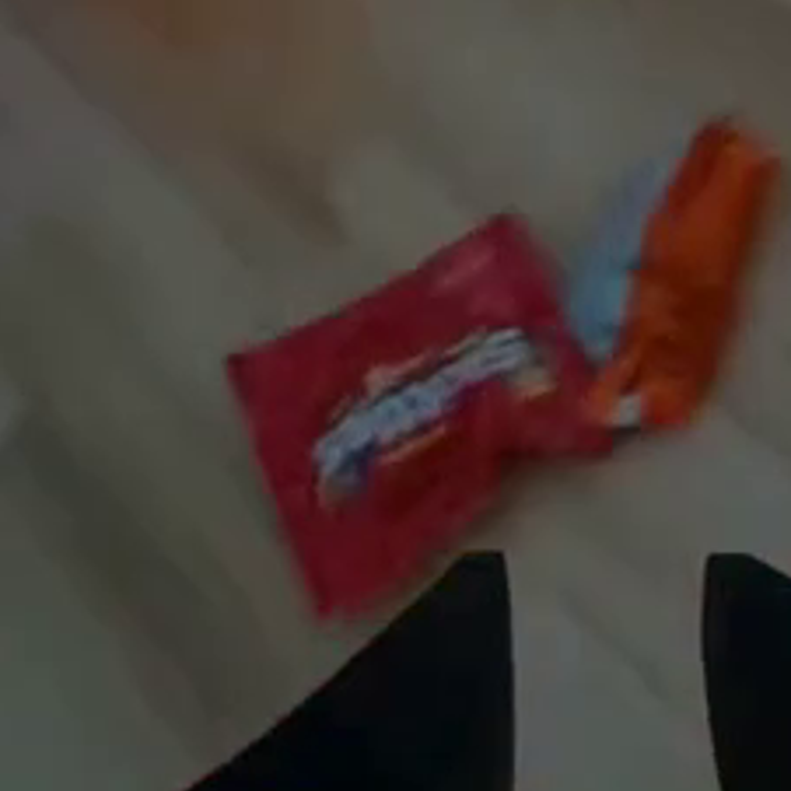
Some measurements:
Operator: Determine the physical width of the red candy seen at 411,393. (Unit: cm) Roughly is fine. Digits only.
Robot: 8
